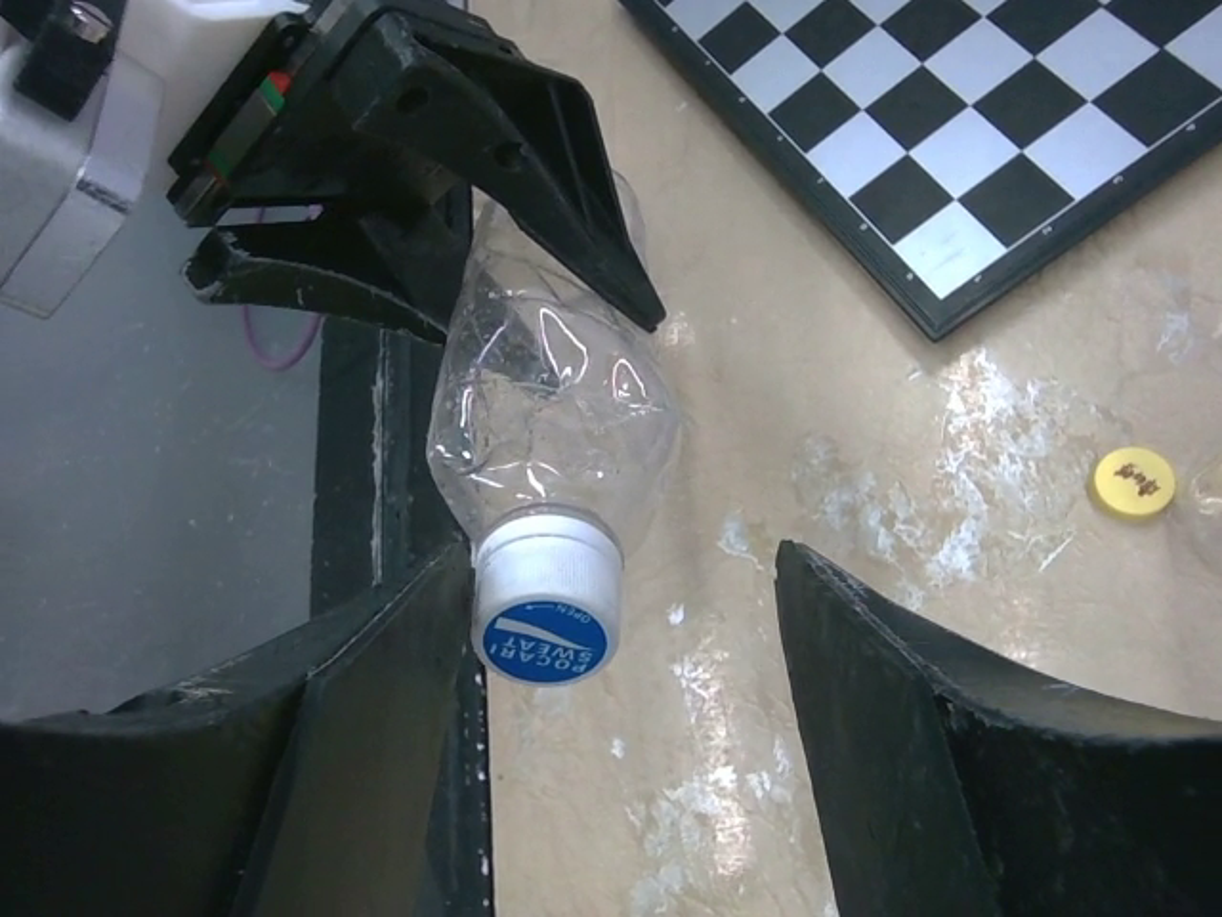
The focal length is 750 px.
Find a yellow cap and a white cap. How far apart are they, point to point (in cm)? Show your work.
Yellow cap: at (1135, 478), depth ≈ 30.4 cm
White cap: at (548, 568), depth ≈ 14.5 cm
Difference in the image plane ≈ 22.4 cm
Depth difference = 30.4 − 14.5 = 15.9 cm
Straight-line distance = √(difference in the image plane² + depth difference²) = √(22.4² + 15.9²) = 27.5 cm
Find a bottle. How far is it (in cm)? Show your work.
Pixel: (554, 430)
Edges: (432, 422), (662, 484)
Size in the image = √((662 − 432)² + (484 − 422)²) = 238 px
True size ≈ 5.8 cm
Depth = focal length × true size ÷ size in the image = 750 × 5.8 ÷ 238 = 18.3 cm
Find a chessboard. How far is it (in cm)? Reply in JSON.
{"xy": [961, 138], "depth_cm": 35.4}
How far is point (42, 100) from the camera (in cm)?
11.8
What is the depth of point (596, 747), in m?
0.367
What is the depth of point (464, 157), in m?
0.185
